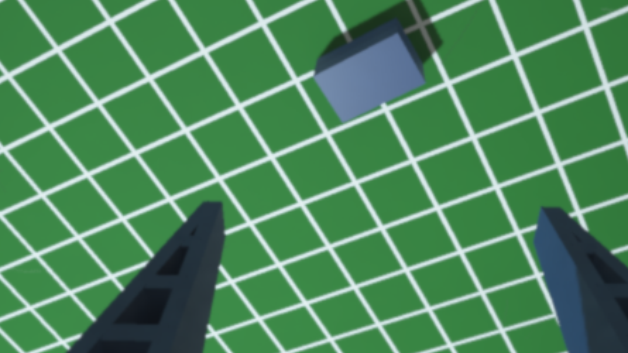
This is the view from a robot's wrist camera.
- where's the spot at x=253, y=339 from the tool tip, lateral vertical and depth
(Unit: meters) Just the number. Count right and down and forward as positive.
= (-0.052, 0.176, 0.123)
- How far is the spot at x=565, y=17 displaced sideways from the gripper fingers? (Unit: meters) Just the number. Positive means right.
= 0.075
- How much more forward travel do the fingers need to be level with the block? (Unit: meters) Just the number.
= 0.105
- how far forward must the claw go to be level with the spot at x=565, y=17
(Unit: meters) Just the number.
= 0.118
